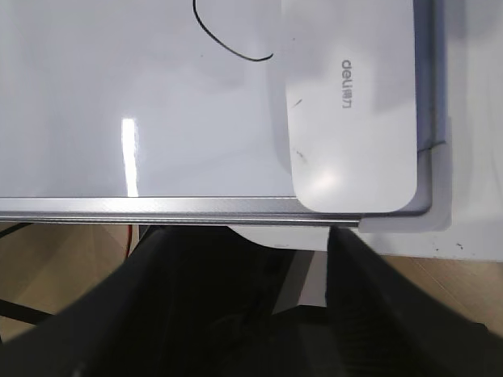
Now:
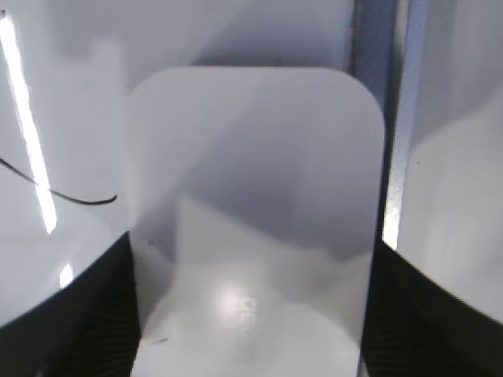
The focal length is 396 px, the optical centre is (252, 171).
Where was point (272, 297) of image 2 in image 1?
[360, 68]
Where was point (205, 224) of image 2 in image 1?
[324, 29]
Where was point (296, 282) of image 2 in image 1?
[374, 58]
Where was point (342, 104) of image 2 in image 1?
out of view
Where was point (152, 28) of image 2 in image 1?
out of view
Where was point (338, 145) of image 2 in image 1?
out of view
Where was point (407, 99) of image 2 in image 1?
out of view
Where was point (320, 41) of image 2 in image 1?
out of view
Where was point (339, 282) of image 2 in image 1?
[400, 56]
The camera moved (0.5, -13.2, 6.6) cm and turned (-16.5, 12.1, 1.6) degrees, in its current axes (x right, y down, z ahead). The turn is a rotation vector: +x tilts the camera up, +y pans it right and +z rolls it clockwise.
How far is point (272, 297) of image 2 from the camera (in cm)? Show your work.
In image 1: (360, 68)
Lens distortion: small
Corrected for the turn = (360, 68) rotated by (16.5, -12.1, -1.6) degrees = (276, -64)
Shift in y = -64 - 297 = -361 px
Pixels from centre = -64 - 171 = -235 px
Depth = (focal length × move down - pixels from centre × move ahead) / shift = (396 × (-13.2) - (-235) × 6.6) / (-361) = (-5227.2 - (-1551)) / (-361) = -3676.2 / (-361) = 10.2 cm
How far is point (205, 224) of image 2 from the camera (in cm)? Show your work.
In image 1: (324, 29)
Lens distortion: small
Corrected for the turn = (324, 29) rotated by (16.5, -12.1, -1.6) degrees = (237, -117)
Shift in y = -117 - 224 = -341 px
Pixels from centre = -117 - 171 = -288 px
Depth = (focal length × move down - pixels from centre × move ahead) / shift = (396 × (-13.2) - (-288) × 6.6) / (-341) = (-5227.2 - (-1900.8)) / (-341) = -3326.4 / (-341) = 9.8 cm
